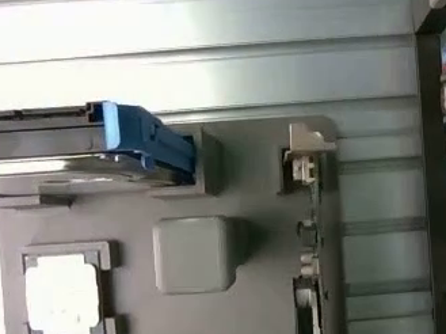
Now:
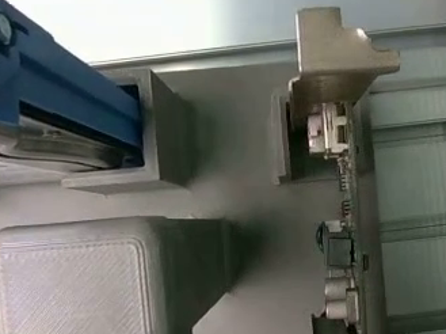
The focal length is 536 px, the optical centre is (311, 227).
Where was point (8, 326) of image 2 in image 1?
[165, 258]
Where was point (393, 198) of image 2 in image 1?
[351, 208]
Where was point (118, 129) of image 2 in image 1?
[185, 164]
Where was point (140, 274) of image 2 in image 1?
[218, 239]
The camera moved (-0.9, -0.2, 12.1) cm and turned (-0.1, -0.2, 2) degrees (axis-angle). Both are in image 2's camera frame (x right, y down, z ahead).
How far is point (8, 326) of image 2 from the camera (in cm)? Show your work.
Same point in image 1: (165, 258)
Lens distortion: small
Without the rotation = (165, 258) rotated by (0.1, 0.2, -2) degrees = (168, 262)
Parallax in x = 168 - 8 = 160 px
Pixels from centre = 168 - 311 = -143 px
Depth = (focal length · move right - pixels from centre · move ahead) / parallax = (536 · (-0.9) - (-143) · 12.1) / 160 = (-482.4 - (-1730.3)) / 160 = 1247.9 / 160 = 7.8 cm
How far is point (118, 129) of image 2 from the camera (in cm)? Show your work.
Same point in image 1: (185, 164)
Lens distortion: small
Without the rotation = (185, 164) rotated by (0.1, 0.2, -2) degrees = (185, 168)
Parallax in x = 185 - 118 = 67 px
Pixels from centre = 185 - 311 = -126 px
Depth = (focal length · move right - pixels from centre · move ahead) / parallax = (536 · (-0.9) - (-126) · 12.1) / 67 = (-482.4 - (-1524.6)) / 67 = 1042.2 / 67 = 15.6 cm
